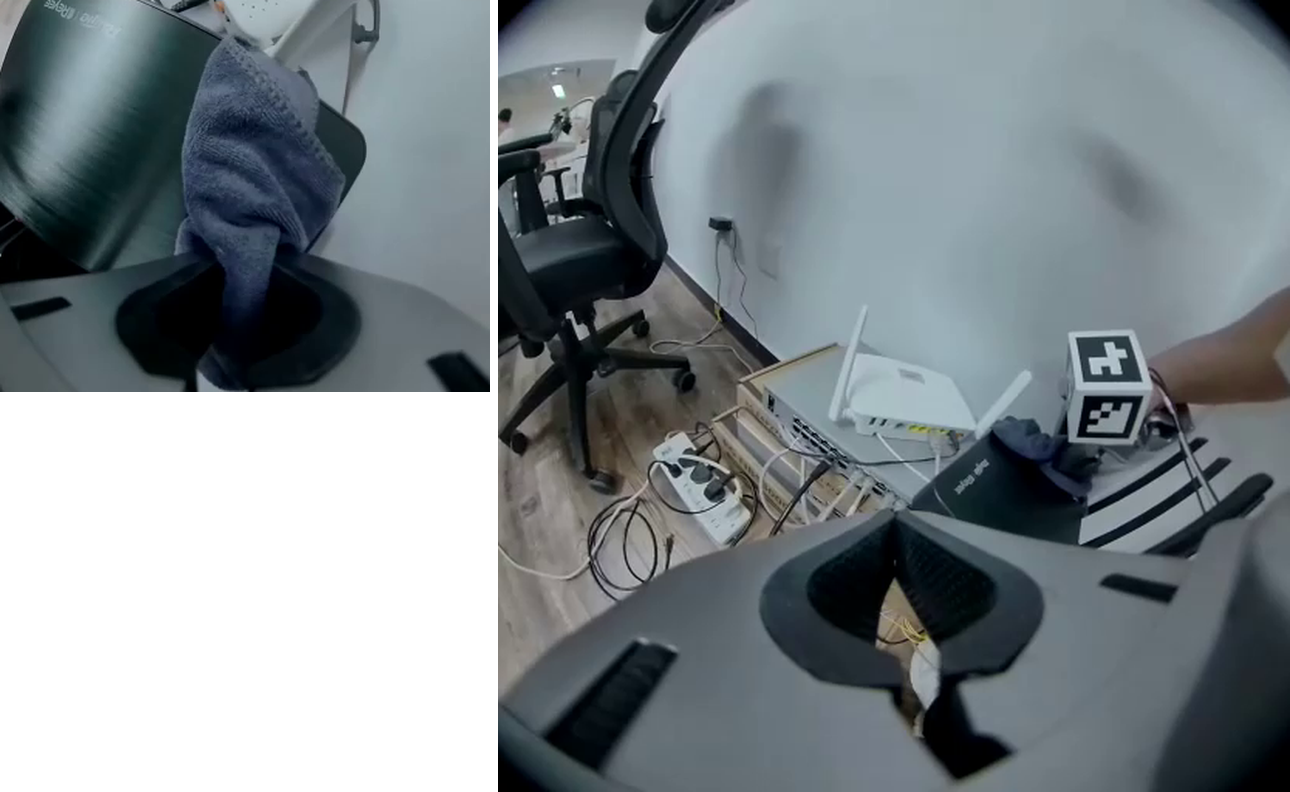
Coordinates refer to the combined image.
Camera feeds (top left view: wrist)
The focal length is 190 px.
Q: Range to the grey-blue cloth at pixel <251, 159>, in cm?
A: ~8.8 centimeters
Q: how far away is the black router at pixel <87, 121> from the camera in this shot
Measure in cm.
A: ~7.9 centimeters
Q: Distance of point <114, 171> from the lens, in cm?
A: ~9.1 centimeters
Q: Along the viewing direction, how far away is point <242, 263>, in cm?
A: ~8.9 centimeters
